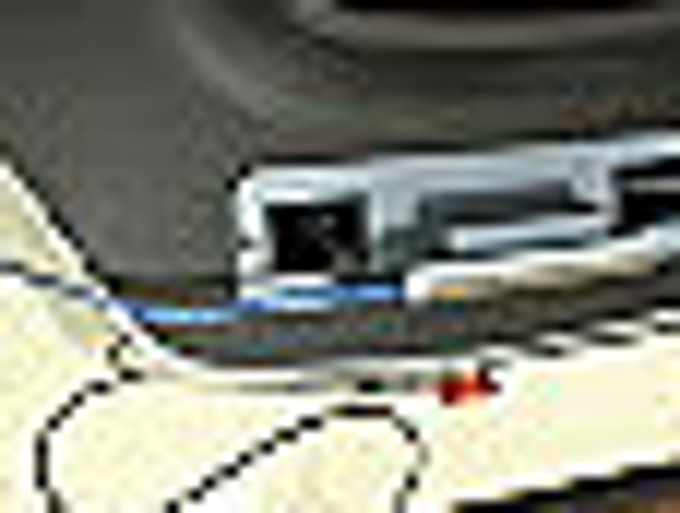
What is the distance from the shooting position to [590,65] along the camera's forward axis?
44.7 cm

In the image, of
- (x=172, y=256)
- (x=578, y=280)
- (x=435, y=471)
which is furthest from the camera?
(x=435, y=471)

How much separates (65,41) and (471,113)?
16.0 centimetres

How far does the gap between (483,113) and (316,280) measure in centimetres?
9.6

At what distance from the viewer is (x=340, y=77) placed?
39.7cm

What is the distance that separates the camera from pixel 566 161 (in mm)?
456

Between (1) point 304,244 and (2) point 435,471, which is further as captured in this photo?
(2) point 435,471

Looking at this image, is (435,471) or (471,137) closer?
(471,137)

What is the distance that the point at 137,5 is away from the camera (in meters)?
0.37

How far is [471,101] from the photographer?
42.6cm

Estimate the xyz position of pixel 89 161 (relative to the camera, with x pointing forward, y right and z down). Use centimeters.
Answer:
(37.8, -8.8, -3.4)

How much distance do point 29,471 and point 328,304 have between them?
45.1 cm

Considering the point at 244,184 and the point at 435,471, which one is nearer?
the point at 244,184

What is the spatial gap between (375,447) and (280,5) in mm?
568

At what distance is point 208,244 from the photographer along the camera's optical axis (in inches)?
15.75

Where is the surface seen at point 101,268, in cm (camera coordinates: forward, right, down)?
(38.8, -8.6, 0.4)

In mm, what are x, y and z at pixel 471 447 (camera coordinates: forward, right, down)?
(921, 109, 158)

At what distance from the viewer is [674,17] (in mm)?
436

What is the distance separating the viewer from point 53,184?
37.6 cm

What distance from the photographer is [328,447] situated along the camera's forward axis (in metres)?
0.87

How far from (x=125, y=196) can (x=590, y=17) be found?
0.19 metres

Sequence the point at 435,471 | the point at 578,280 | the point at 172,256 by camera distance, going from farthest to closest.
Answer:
the point at 435,471, the point at 578,280, the point at 172,256

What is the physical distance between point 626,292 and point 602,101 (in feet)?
0.28
